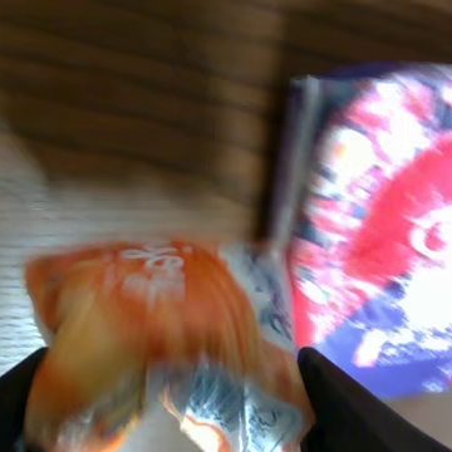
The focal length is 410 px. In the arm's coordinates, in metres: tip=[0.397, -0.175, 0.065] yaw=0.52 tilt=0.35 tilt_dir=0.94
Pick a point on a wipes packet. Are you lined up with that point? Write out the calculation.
Wipes packet: at (185, 355)
Going straight down, the gripper lands at: (169, 371)
Offset right in the picture ~ 0.001 m
Offset up in the picture ~ 0.010 m
Picture right, in the arm's axes = (cos(yaw), sin(yaw)) = (cos(0.52), sin(0.52)) = (0.868, 0.497)
Picture up, in the arm's axes = (-sin(yaw), cos(yaw)) = (-0.497, 0.868)
Move = offset right * picture right + offset up * picture up = 0.001 * (0.868, 0.497) + 0.010 * (-0.497, 0.868) = (-0.004, 0.009) m
Target = tip + move = (0.397, -0.175) + (-0.004, 0.009) = (0.393, -0.166) m
Distance to move = sqrt((-0.004)**2 + 0.009**2) = 0.010 m
Lined up (within 0.02 m)? 0.010 < 0.02, so yes
